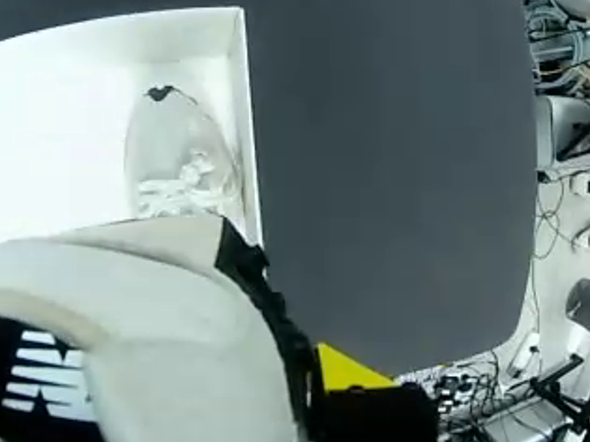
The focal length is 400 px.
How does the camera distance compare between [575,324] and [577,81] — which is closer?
[577,81]

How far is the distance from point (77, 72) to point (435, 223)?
17.13 inches

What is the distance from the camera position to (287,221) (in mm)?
422

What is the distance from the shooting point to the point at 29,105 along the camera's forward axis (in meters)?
0.337

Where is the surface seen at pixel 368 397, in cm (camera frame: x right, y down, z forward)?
(1.7, 4.1, 8.3)

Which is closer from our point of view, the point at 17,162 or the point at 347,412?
the point at 347,412

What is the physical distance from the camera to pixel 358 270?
0.449m

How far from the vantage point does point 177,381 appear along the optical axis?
0.237ft

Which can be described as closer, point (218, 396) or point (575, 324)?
point (218, 396)

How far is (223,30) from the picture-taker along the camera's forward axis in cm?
28.7

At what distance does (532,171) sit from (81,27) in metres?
0.549

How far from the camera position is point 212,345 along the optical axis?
0.266 feet

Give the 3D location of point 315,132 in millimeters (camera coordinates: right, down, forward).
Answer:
(22, -94, 410)

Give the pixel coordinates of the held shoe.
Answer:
[25,403]

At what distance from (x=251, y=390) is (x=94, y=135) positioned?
36.6 cm

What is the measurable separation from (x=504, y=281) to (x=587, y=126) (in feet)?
2.621

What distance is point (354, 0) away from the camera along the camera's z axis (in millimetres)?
390

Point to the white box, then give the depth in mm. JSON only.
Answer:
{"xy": [25, 103], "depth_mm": 335}

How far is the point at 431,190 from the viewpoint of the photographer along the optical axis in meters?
0.450
